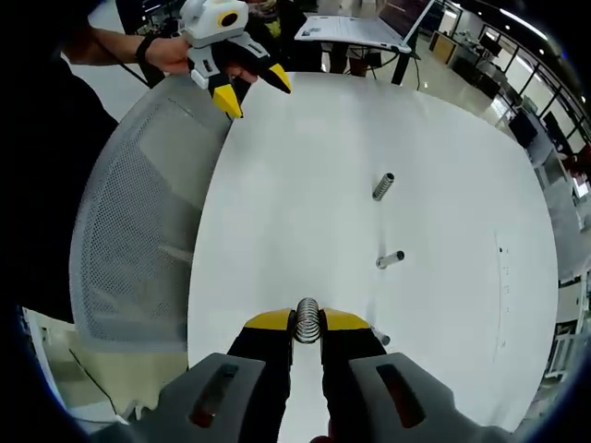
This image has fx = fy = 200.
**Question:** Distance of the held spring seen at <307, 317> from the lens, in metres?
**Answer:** The depth is 0.111 m.

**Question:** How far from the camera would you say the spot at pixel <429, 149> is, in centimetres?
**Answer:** It's 33.2 cm away.

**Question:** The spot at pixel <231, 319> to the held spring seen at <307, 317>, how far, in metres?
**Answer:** Approximately 0.169 m.

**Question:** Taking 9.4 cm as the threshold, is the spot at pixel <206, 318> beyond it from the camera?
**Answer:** yes

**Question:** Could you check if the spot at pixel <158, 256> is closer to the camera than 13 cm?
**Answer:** no

